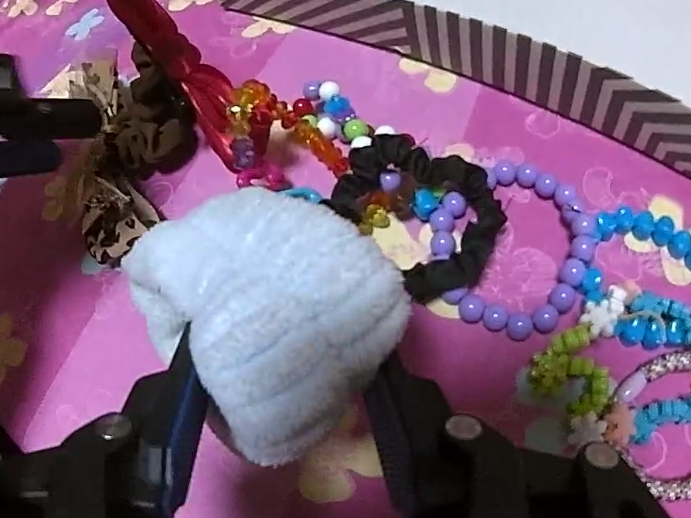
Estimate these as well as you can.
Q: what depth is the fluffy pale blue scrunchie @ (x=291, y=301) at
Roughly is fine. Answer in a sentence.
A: I'd estimate 0.10 m.
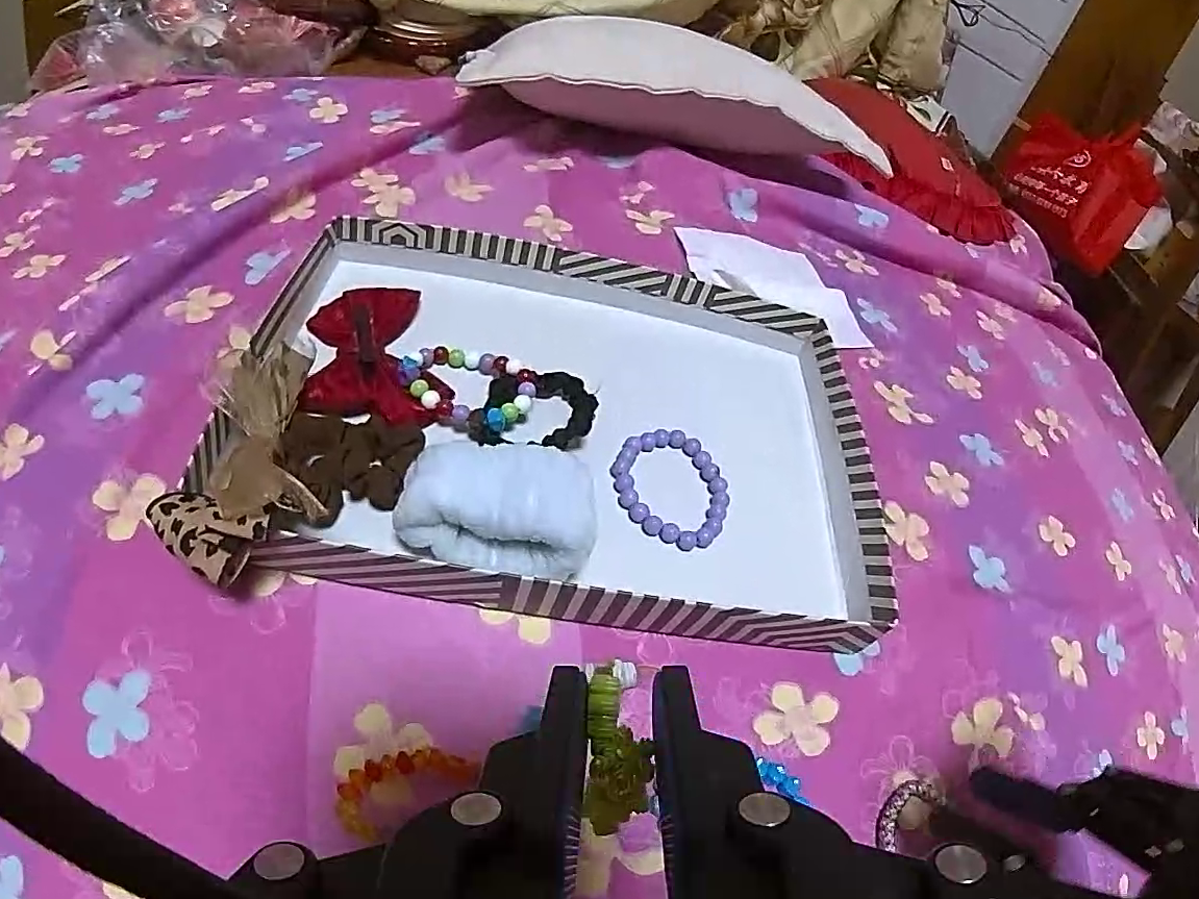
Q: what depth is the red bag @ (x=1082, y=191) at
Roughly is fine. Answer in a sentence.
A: I'd estimate 0.90 m.
